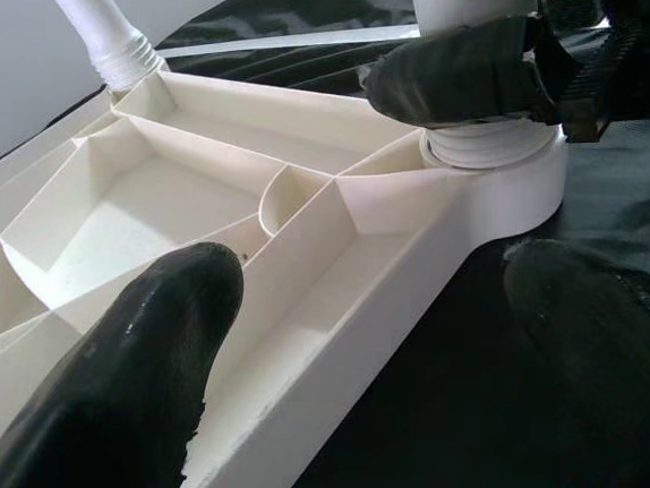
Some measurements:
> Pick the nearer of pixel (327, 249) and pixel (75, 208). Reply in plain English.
Pixel (327, 249), by the look of it.
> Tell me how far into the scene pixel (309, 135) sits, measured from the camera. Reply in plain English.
Roughly 10.3 in from the viewpoint.
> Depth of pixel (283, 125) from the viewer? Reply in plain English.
I'd say 10.7 in.
